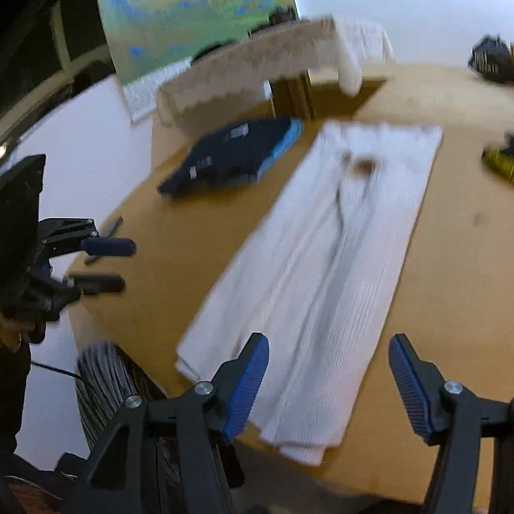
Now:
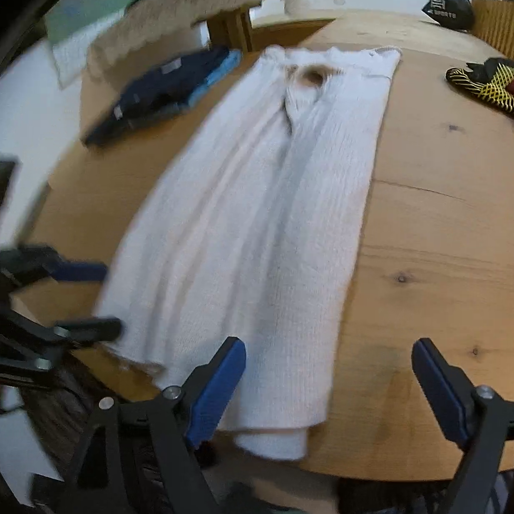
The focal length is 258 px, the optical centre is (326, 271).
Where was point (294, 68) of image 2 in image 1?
[348, 155]
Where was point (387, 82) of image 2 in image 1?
[426, 171]
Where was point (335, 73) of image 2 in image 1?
[382, 163]
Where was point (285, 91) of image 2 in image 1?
[339, 183]
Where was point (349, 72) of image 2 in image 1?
[394, 160]
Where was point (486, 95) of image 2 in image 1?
out of view
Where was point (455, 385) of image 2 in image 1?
on the gripper
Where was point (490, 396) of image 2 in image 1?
on the gripper
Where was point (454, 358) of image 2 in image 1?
hidden
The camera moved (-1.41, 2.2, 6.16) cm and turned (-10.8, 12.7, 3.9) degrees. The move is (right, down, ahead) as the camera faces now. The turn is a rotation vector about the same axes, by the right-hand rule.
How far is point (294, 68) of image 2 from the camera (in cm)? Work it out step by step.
Match in image 1: (348, 155)
Lens distortion: too large to triangulate
Depth by eye ~ 24.6 cm
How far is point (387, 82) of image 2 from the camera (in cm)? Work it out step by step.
Match in image 1: (426, 171)
Lens distortion: too large to triangulate
Depth by eye ~ 22.0 cm
